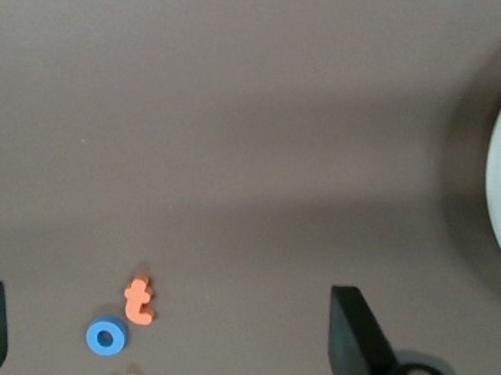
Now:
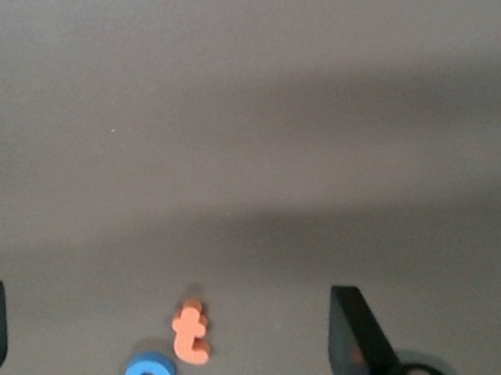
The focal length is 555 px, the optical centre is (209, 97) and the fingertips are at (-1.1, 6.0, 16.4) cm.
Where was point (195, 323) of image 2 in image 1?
[142, 292]
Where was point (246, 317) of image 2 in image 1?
[183, 289]
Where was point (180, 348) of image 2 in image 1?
[130, 312]
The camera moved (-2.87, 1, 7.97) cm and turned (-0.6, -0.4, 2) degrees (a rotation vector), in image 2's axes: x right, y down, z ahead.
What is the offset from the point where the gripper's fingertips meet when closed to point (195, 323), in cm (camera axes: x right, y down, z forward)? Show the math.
Same point in image 1: (142, 292)
Lens distortion: small
Without the rotation = (142, 292) rotated by (0.6, 0.4, -2) degrees = (153, 287)
Parallax in x = 153 - 195 = -42 px
Pixels from centre = 153 - 209 = -56 px
Depth = (focal length * move right - pixels from centre * move ahead) / parallax = (555 * (-2.87) - (-56) * 7.97) / (-42) = (-1592.85 - (-446.32)) / (-42) = -1146.53 / (-42) = 27.3 cm
Right of the camera = (x - centre x) * depth / focal length = (195 - 209) * 27.3 / 555 = -0.7 cm
Down from the camera = (y - centre y) * depth / focal length = (323 - 97) * 27.3 / 555 = 11.1 cm
Offset = (right, down, depth) - fingertips = (-0.7, 11.1, 27.3) - (-1.1, 6.0, 16.4) = (0.4, 5.1, 10.9) cm
Would the fingertips close on that exact spot? no
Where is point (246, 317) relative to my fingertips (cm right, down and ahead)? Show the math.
Same point in image 1: (183, 289)
Lens distortion: small
Without the rotation = (183, 289) rotated by (0.6, 0.4, -2) degrees = (194, 283)
Parallax in x = 194 - 246 = -52 px
Pixels from centre = 194 - 209 = -15 px
Depth = (focal length * move right - pixels from centre * move ahead) / parallax = (555 * (-2.87) - (-15) * 7.97) / (-52) = (-1592.85 - (-119.55)) / (-52) = -1473.3 / (-52) = 28.3 cm
Right of the camera = (x - centre x) * depth / focal length = (246 - 209) * 28.3 / 555 = 1.9 cm
Down from the camera = (y - centre y) * depth / focal length = (317 - 97) * 28.3 / 555 = 11.2 cm
Offset = (right, down, depth) - fingertips = (1.9, 11.2, 28.3) - (-1.1, 6.0, 16.4) = (3.0, 5.2, 11.9) cm
Would the fingertips close on that exact spot? no
